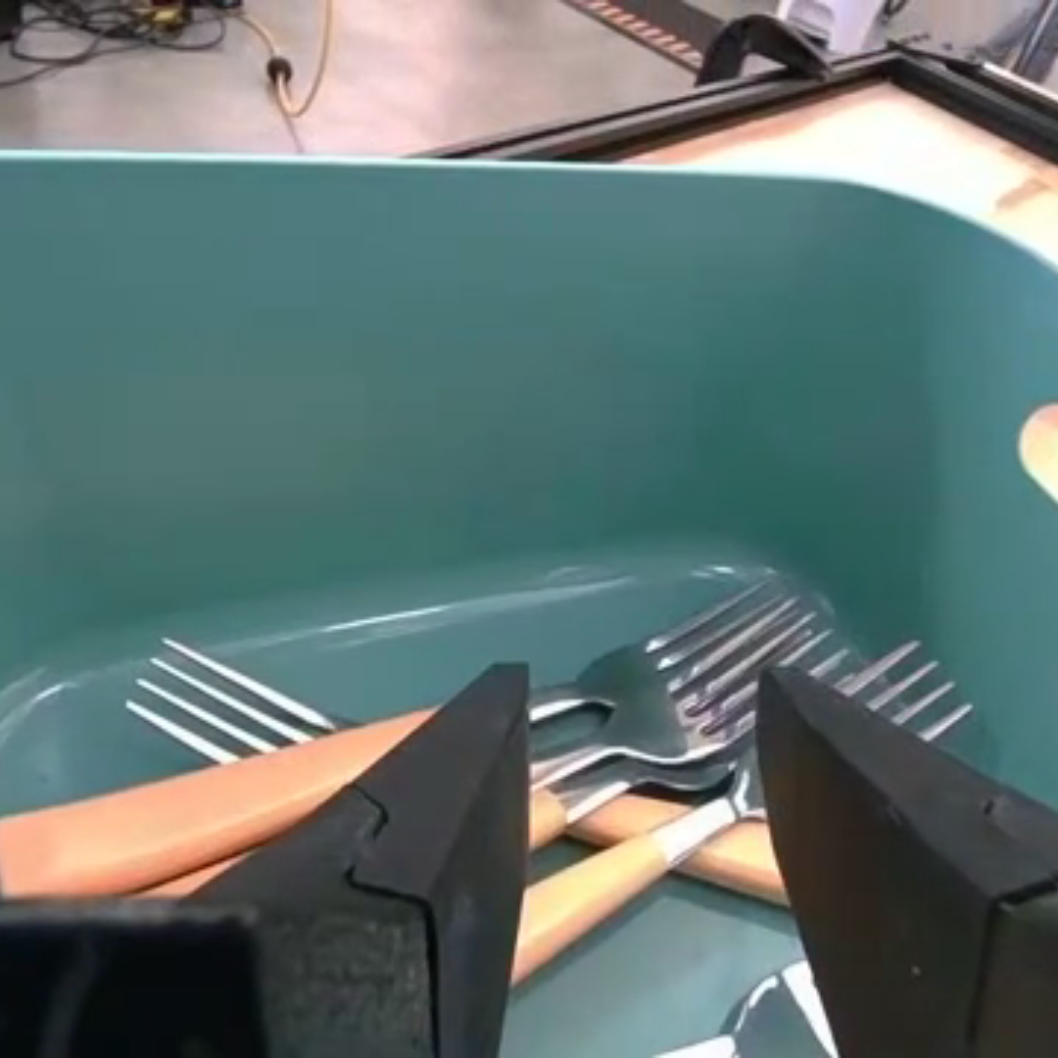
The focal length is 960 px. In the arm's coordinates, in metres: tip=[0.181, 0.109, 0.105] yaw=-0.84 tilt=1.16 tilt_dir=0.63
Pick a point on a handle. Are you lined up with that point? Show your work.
Handle: at (98, 847)
Where the gripper would land if lowered straight down: (483, 1055)
Gap right in the picture ≈ -0.084 m
Gap up in the picture ≈ 0.031 m
Picture right, in the arm's axes = (cos(yaw), sin(yaw)) = (cos(-0.84), sin(-0.84)) = (0.667, -0.745)
Picture up, in the arm's axes = (-sin(yaw), cos(yaw)) = (0.745, 0.667)
Move = gap right × picture right + gap up × picture up = -0.084 × (0.667, -0.745) + 0.031 × (0.745, 0.667) = (-0.033, 0.083) m
Target = tip + move = (0.181, 0.109) + (-0.033, 0.083) = (0.148, 0.192) m
Length of the move = √((-0.033)² + 0.083²) = 0.089 m
Lined up (within 0.02 m)? 0.089 ≥ 0.02, so no
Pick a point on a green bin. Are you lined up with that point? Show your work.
Green bin: at (407, 483)
Where the gripper would land if lowered straight down: (483, 1055)
Gap right in the picture ≈ -0.034 m
Gap up in the picture ≈ 0.140 m
Picture right, in the arm's axes = (cos(yaw), sin(yaw)) = (cos(-0.84), sin(-0.84)) = (0.667, -0.745)
Picture up, in the arm's axes = (-sin(yaw), cos(yaw)) = (0.745, 0.667)
Move = gap right × picture right + gap up × picture up = -0.034 × (0.667, -0.745) + 0.140 × (0.745, 0.667) = (0.082, 0.119) m
Target = tip + move = (0.181, 0.109) + (0.082, 0.119) = (0.263, 0.228) m
Length of the move = √(0.082² + 0.119²) = 0.145 m
Lined up (within 0.02 m)? 0.145 ≥ 0.02, so no
